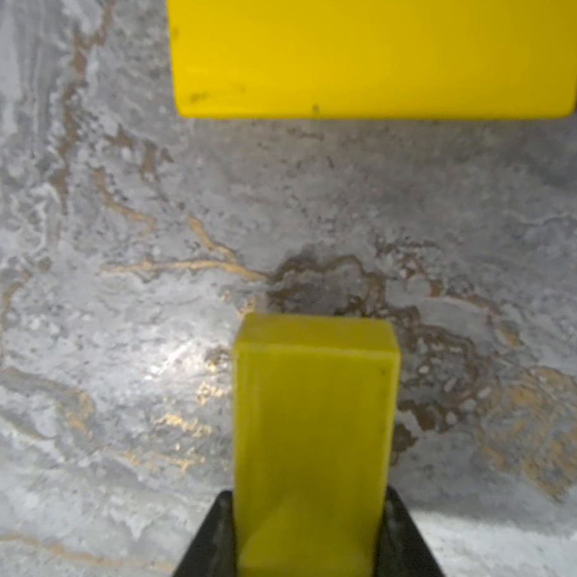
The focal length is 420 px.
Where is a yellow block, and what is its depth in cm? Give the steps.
Pixel: (314, 368)
Edges: (234, 486), (385, 486)
Size in pixels = 385 - 234 = 151 px
Physical size ≈ 2.9 cm
Distance from the camera = focal length × physical size / size in pixels = 420 × 2.9 / 151 = 8.1 cm
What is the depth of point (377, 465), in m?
0.08
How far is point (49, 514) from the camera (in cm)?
11.3
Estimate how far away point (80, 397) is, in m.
0.10
